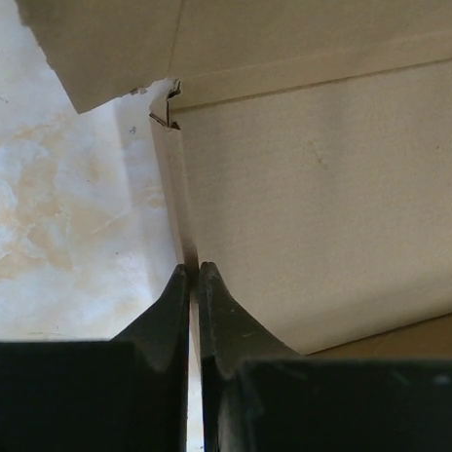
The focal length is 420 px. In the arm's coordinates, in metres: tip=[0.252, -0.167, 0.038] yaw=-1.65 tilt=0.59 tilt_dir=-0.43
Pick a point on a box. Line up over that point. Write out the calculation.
Box: at (378, 169)
Going straight down, the gripper lands at: (188, 254)
Error right in the picture ≈ 0.084 m
Error up in the picture ≈ 0.029 m
Picture right, in the arm's axes = (cos(yaw), sin(yaw)) = (cos(-1.65), sin(-1.65)) = (-0.079, -0.997)
Picture up, in the arm's axes = (-sin(yaw), cos(yaw)) = (0.997, -0.079)
Move = error right × picture right + error up × picture up = 0.084 × (-0.079, -0.997) + 0.029 × (0.997, -0.079) = (0.022, -0.086) m
Target = tip + move = (0.252, -0.167) + (0.022, -0.086) = (0.274, -0.253) m
Distance to move = √(0.022² + (-0.086)²) = 0.089 m
Lined up before the move (within 0.02 m)? 0.089 ≥ 0.02, so no
